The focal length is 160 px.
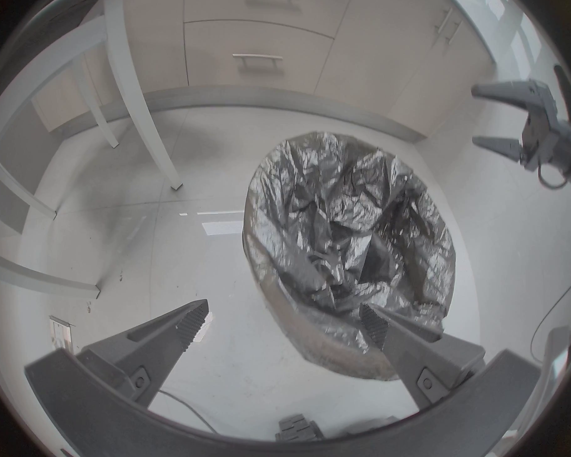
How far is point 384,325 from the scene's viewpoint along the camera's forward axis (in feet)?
0.219

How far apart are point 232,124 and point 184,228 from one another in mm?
403

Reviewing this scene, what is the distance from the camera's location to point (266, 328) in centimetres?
28.8

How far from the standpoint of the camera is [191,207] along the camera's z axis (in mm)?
346

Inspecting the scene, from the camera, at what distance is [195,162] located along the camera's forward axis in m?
0.394

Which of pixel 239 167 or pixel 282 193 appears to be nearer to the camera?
pixel 282 193

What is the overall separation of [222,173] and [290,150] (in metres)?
0.325

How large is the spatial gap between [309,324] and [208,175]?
1.392ft

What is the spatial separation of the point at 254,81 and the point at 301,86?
0.556ft

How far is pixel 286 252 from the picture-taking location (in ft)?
0.322

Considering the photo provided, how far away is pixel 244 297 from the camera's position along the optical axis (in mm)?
302

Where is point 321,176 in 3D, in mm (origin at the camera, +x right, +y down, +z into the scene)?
(34, -49, 146)

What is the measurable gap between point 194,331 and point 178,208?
1.139 feet

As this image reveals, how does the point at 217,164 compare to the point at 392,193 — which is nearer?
the point at 392,193

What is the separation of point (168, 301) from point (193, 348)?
104 mm

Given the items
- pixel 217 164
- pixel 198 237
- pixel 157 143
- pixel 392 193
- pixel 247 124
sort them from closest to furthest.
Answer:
pixel 392 193 → pixel 157 143 → pixel 198 237 → pixel 217 164 → pixel 247 124

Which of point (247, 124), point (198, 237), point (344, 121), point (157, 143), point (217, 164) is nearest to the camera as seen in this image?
point (157, 143)

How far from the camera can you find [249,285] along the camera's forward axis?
1.030 ft

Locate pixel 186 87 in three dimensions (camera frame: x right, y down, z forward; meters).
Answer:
(-0.358, -0.513, 0.398)

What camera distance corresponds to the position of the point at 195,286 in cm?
28.6

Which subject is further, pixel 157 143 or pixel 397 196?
pixel 157 143

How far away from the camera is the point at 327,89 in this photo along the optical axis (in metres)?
0.478

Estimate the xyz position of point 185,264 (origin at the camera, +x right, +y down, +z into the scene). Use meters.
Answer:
(-0.208, 0.075, 0.297)
